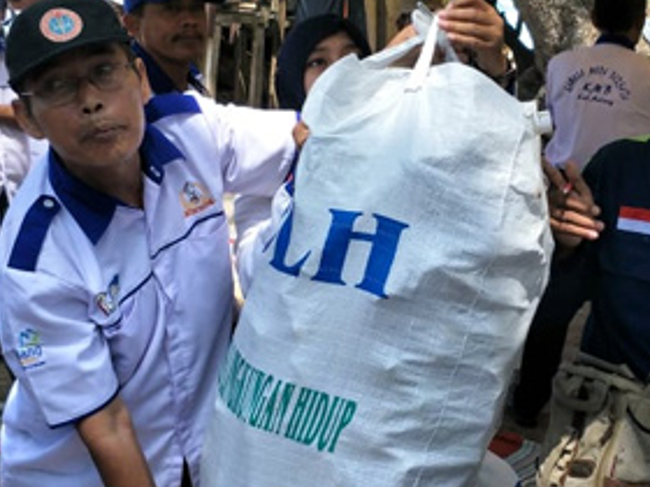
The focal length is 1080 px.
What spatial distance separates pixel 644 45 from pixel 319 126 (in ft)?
35.6

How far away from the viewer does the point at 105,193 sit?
1812 millimetres

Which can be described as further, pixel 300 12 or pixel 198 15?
pixel 300 12

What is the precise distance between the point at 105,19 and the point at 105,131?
0.19 meters

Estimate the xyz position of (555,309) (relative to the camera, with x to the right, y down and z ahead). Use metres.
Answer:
(0.45, 0.13, 2.07)

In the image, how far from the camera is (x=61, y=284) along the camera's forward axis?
1698 mm

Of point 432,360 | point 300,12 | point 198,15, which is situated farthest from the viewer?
point 300,12

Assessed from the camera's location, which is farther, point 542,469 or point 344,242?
point 542,469

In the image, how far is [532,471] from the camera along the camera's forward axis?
4121mm

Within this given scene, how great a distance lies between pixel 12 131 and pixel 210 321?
271cm

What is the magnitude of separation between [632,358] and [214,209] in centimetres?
84

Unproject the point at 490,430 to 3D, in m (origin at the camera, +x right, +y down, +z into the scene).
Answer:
(0.22, 0.25, 1.42)

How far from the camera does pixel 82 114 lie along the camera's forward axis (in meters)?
1.76

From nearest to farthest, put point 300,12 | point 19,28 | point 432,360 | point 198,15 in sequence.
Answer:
point 432,360 < point 19,28 < point 198,15 < point 300,12

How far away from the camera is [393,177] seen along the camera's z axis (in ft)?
4.56

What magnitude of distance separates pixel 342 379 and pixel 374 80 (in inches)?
16.9

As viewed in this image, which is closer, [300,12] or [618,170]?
[618,170]

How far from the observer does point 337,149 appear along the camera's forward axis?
4.79 feet

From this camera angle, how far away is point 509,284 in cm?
139

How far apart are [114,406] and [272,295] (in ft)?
1.30

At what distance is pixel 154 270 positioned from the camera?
181 centimetres

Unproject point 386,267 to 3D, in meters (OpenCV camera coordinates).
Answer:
(0.08, 0.03, 1.37)

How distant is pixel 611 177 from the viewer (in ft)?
6.80
